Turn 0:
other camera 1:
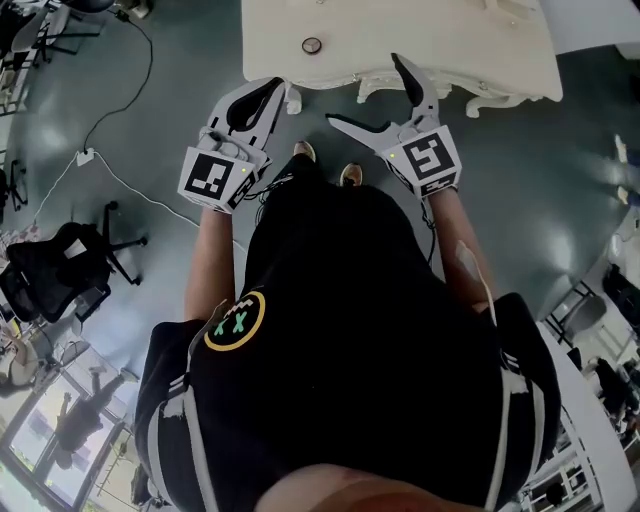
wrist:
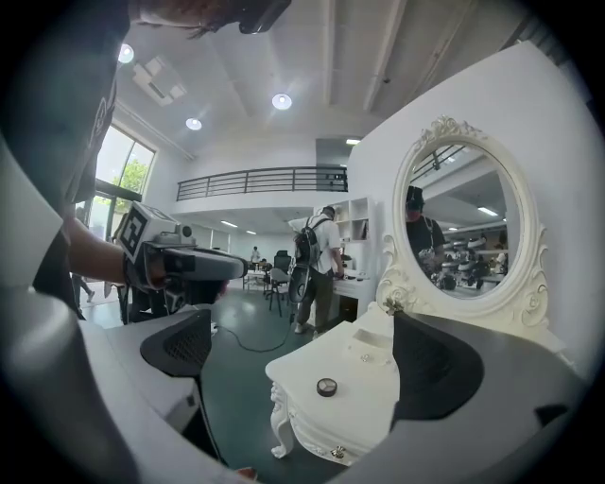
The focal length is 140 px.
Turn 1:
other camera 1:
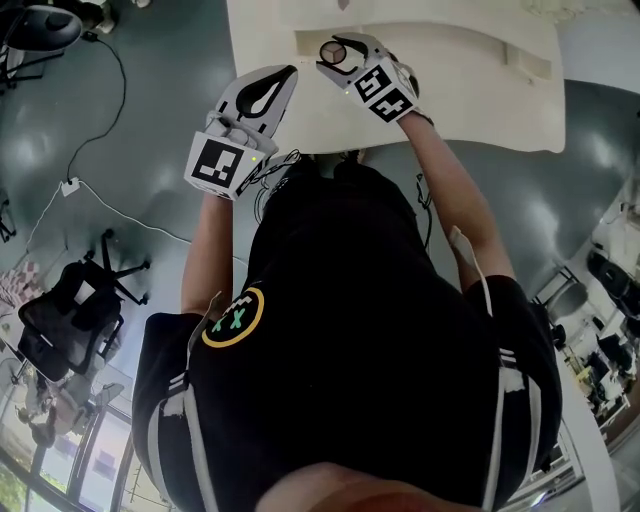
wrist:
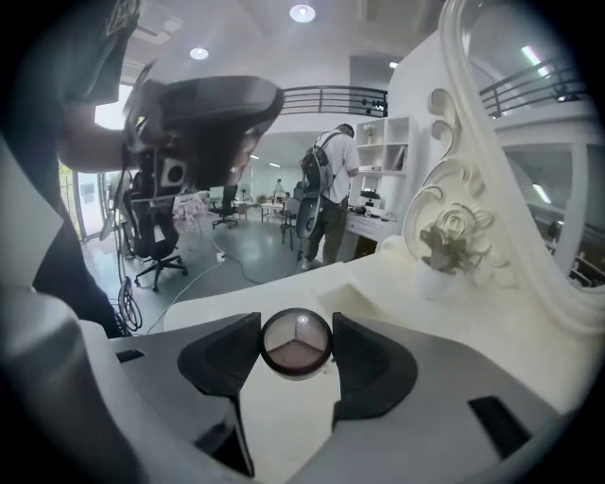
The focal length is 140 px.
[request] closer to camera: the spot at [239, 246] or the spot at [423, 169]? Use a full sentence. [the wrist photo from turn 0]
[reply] When the spot at [239, 246] and the spot at [423, 169] are compared by distance to the camera, the closer is the spot at [423, 169].
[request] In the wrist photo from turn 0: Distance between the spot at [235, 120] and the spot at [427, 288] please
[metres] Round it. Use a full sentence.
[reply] distance from the spot at [235, 120] to the spot at [427, 288] is roughly 6.0 m
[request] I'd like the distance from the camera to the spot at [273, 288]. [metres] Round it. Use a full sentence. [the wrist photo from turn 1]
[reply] In camera coordinates, the spot at [273, 288] has a depth of 0.3 m.
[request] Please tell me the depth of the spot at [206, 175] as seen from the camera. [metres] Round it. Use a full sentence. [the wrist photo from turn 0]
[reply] From where the picture was taken, the spot at [206, 175] is about 4.1 m away.
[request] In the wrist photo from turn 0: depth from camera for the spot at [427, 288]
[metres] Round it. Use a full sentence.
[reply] The scene depth at the spot at [427, 288] is 0.4 m.
